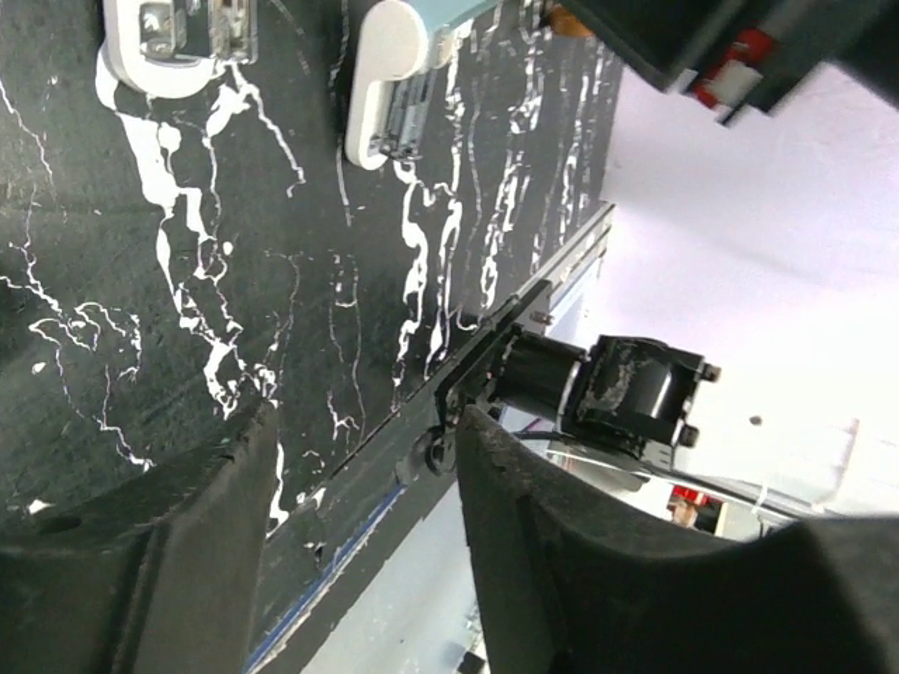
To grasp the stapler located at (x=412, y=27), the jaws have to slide right.
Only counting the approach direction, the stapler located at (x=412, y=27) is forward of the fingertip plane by 5.1 in.
